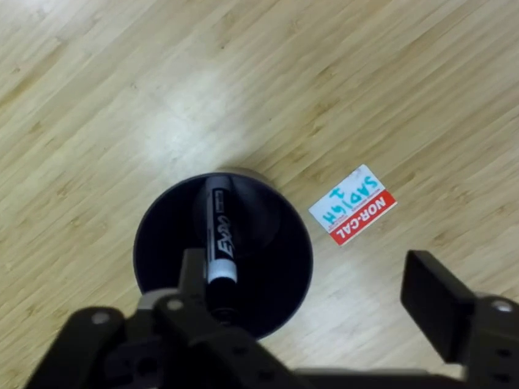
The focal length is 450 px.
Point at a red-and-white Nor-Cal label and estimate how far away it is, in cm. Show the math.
Position in the image: (360, 200)
Endpoints: (325, 228), (380, 182)
Apparent size = √((380 − 325)² + (228 − 182)²) = 72 px
Physical size ≈ 5.1 cm
Distance from the camera = focal length × physical size ÷ apparent size = 450 × 5.1 ÷ 72 = 31.9 cm
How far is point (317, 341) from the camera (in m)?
0.354
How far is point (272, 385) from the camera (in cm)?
8.4
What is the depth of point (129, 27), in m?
0.306
